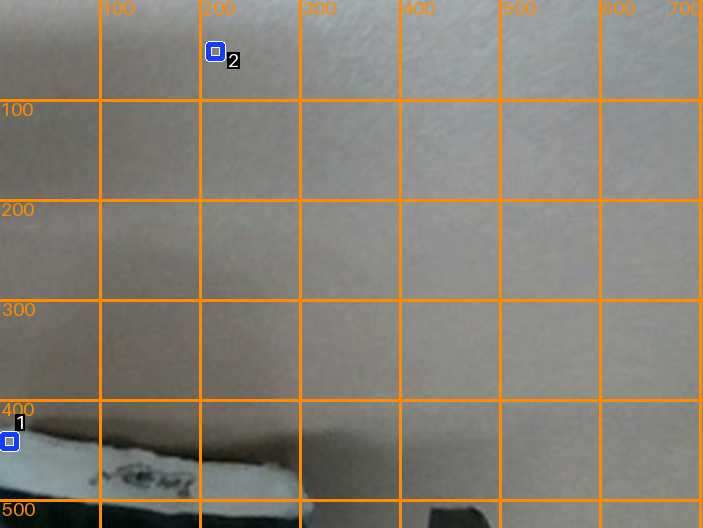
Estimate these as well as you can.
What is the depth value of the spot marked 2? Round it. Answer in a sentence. Relative to the camera, the spot marked 2 sits at a depth of 17 cm.
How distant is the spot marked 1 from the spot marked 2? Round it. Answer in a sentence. Measured point to point, the spot marked 2 and the spot marked 1 are 7 cm apart.
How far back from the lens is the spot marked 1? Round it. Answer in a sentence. The camera is separated from the spot marked 1 by 17 cm.
